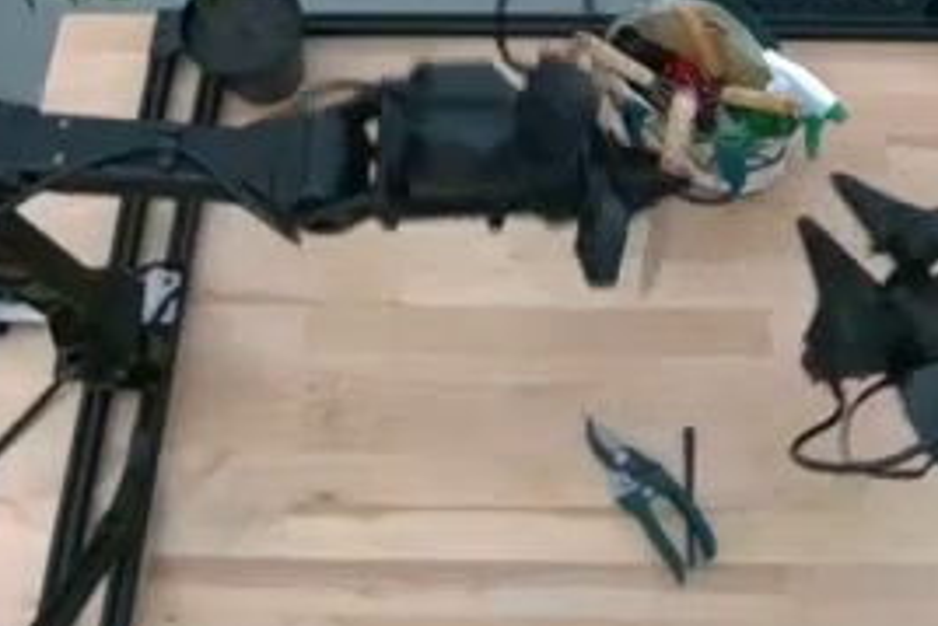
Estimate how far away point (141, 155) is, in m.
0.671
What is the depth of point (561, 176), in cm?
72.9
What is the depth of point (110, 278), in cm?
91.1
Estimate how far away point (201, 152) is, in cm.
68.3
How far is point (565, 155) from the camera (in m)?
0.737
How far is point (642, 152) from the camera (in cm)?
78.7
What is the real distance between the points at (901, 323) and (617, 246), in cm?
18.6
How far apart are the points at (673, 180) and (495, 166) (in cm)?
13.0
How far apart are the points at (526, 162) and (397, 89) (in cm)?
10.9
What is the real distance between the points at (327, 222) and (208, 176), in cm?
7.6
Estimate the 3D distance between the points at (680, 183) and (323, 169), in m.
0.245
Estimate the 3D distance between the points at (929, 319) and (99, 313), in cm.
63.7
